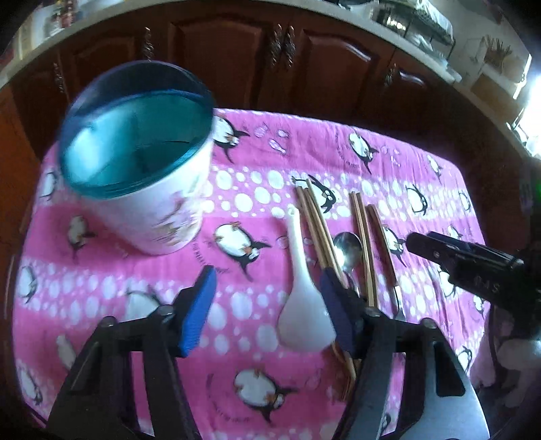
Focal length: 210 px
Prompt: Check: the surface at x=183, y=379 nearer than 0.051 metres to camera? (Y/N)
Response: N

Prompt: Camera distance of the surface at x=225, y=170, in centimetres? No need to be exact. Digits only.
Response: 24

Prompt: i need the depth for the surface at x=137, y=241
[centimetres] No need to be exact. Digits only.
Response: 15

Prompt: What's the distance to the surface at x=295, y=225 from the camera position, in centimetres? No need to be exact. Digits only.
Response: 21

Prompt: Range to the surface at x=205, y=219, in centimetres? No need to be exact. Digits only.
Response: 21

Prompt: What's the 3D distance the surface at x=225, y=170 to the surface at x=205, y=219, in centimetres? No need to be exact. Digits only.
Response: 7

